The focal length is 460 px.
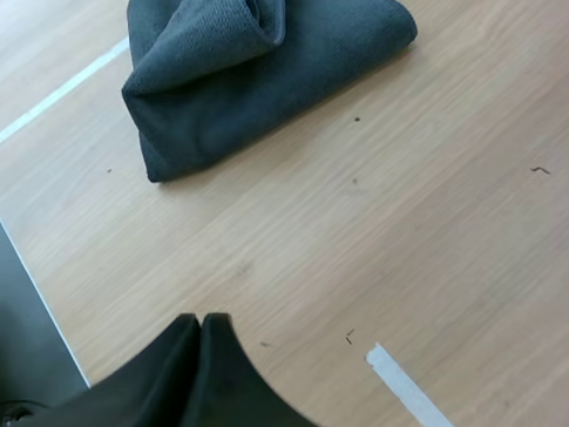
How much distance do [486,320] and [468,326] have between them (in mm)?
10

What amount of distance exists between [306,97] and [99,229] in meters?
0.17

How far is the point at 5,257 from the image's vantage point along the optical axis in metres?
1.13

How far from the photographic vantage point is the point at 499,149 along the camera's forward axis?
0.30 m

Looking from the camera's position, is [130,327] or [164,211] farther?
[164,211]

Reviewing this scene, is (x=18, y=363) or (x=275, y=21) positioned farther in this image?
(x=18, y=363)

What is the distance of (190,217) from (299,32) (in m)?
0.15

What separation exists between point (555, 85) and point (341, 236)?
0.579 feet

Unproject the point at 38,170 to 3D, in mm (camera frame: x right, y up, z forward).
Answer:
(-198, 34, 351)

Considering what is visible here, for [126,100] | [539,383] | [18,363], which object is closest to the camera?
[539,383]

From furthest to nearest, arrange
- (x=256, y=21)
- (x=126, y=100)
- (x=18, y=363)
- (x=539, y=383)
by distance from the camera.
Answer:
(x=18, y=363) > (x=126, y=100) > (x=256, y=21) > (x=539, y=383)

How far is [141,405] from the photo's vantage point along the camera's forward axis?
0.07 m

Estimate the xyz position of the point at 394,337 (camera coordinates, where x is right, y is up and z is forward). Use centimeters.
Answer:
(6.2, -7.0, 26.1)

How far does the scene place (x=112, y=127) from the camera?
0.36 metres

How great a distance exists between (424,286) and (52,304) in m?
0.24

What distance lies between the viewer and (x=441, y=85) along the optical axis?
325mm

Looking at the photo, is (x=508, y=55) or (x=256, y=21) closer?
(x=256, y=21)

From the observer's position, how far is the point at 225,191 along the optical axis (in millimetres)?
316

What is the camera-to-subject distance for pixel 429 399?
246mm

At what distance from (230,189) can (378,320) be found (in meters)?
0.13

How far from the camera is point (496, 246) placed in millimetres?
273

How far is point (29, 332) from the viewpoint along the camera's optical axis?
103.4 cm

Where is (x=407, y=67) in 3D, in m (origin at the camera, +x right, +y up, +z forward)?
(0.089, 0.107, 0.335)
